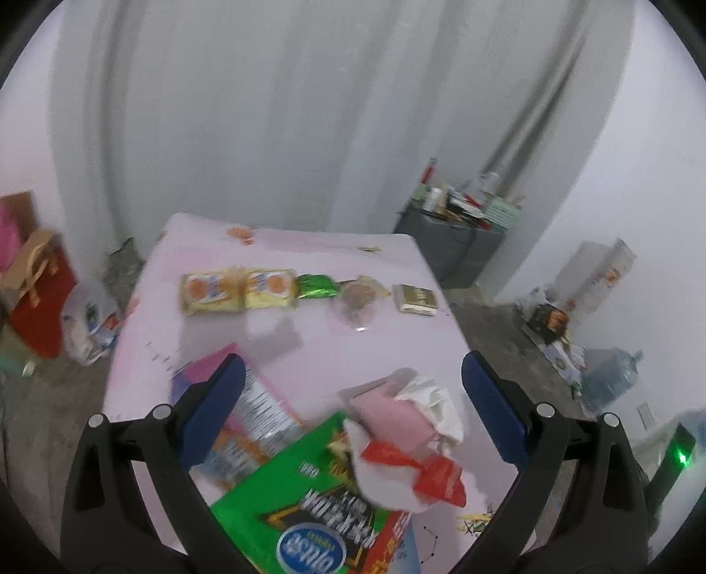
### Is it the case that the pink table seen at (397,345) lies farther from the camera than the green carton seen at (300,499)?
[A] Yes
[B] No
A

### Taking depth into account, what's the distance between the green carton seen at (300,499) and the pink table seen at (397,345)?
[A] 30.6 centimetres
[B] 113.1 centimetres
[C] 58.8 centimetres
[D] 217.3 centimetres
A

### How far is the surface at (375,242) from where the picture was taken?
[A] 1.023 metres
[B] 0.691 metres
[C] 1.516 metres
B

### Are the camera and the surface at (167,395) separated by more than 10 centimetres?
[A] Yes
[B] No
A

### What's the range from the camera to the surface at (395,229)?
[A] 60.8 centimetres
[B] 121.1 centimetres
B

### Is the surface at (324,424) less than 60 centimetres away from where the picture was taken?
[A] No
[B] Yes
B

